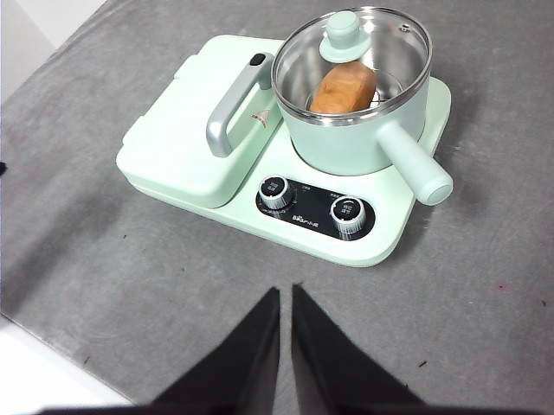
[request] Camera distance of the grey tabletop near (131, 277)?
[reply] 0.489m.
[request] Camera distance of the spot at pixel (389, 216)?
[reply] 0.385m.
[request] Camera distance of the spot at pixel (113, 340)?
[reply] 0.449m.
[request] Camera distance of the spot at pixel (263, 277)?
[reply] 0.444m.
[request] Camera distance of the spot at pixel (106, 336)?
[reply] 0.454m.
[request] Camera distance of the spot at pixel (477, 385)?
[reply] 0.340m.
